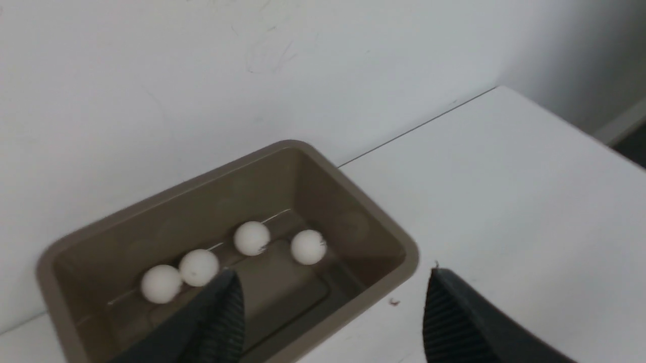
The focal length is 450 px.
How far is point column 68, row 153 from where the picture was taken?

38.4 centimetres

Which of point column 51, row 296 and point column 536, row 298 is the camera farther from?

Point column 536, row 298

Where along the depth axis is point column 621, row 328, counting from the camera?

50.4 centimetres

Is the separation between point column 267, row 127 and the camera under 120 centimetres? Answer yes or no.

Yes

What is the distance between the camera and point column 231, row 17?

40.4 centimetres

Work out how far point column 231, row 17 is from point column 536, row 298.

44.3 centimetres

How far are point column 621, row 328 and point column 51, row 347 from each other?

59.7 centimetres

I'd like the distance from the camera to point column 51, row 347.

44.7 centimetres

